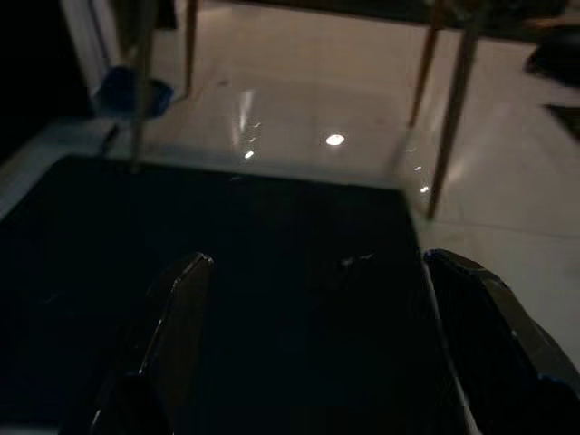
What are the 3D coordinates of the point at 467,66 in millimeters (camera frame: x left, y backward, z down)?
(-455, -974, -391)

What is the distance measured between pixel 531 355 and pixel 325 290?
95.1 centimetres

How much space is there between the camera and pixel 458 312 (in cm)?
9.1

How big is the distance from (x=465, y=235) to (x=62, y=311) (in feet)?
3.837

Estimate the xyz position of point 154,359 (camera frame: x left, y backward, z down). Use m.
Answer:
(0.026, -0.069, 0.027)

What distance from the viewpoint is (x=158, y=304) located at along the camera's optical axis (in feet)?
0.261

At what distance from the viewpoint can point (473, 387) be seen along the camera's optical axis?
82 millimetres

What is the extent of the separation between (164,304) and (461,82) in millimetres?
1098

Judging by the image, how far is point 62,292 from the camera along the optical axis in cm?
94.2

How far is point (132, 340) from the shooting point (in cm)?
7.0

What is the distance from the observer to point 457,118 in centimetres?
104.0

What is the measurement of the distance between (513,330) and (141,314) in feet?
0.247

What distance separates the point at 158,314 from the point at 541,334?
0.076 metres

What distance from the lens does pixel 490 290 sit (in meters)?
0.082

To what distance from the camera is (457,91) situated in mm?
1007

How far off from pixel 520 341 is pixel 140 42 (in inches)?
48.16

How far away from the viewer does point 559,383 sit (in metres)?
0.063

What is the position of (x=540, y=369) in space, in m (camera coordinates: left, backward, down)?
(-0.043, -0.064, 0.027)
